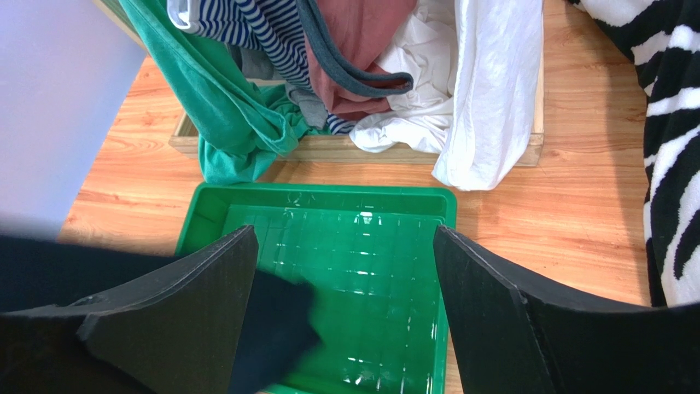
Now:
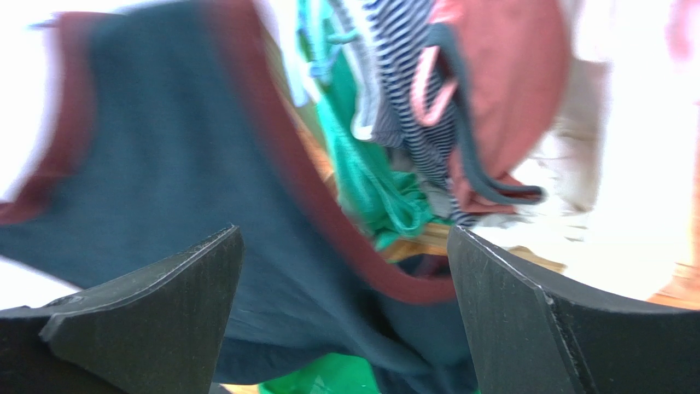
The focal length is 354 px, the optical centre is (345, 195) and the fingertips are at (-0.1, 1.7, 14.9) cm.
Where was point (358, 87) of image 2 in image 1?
out of view
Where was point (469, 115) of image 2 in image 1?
out of view
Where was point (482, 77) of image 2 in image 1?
out of view
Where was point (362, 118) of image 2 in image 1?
[179, 0]
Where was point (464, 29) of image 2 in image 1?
out of view
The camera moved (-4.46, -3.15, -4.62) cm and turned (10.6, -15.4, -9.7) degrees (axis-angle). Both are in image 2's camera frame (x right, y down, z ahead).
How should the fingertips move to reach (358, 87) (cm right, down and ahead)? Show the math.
Match in image 1: out of view, so can't triangulate
Estimated depth ≈ 35.4 cm
Right of the camera = (x − centre x) × depth ÷ focal length = (358 − 345) × 35.4 ÷ 354 = 1.3 cm
Down from the camera = (y − centre y) × depth ÷ focal length = (87 − 195) × 35.4 ÷ 354 = -10.8 cm
Offset = (right, down, depth) − fingertips = (1.3, -10.8, 35.4) − (-0.1, 1.7, 14.9) = (1.4, -12.5, 20.5) cm
Between the fingers? no
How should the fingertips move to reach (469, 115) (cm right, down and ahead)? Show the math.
Match in image 1: out of view, so can't triangulate
Estimated depth ≈ 28.3 cm
Right of the camera = (x − centre x) × depth ÷ focal length = (469 − 345) × 28.3 ÷ 354 = 9.9 cm
Down from the camera = (y − centre y) × depth ÷ focal length = (115 − 195) × 28.3 ÷ 354 = -6.4 cm
Offset = (right, down, depth) − fingertips = (9.9, -6.4, 28.3) − (-0.1, 1.7, 14.9) = (10.0, -8.1, 13.4) cm
Between the fingers? no
